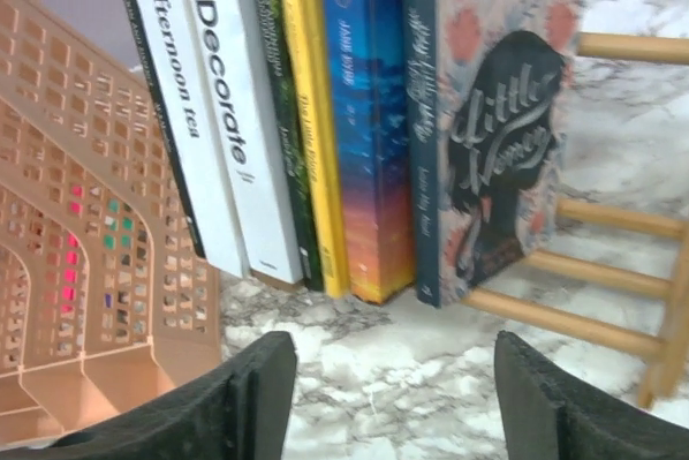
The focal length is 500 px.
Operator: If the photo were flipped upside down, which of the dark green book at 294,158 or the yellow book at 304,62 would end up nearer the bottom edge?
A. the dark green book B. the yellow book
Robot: B
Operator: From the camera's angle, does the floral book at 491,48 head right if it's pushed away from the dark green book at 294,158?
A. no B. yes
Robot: B
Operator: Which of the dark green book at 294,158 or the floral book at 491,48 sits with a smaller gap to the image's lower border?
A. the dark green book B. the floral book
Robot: A
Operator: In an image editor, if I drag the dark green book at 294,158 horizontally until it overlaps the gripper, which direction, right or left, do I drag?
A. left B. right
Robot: B
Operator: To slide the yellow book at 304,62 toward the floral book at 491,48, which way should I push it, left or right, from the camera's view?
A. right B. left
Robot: A
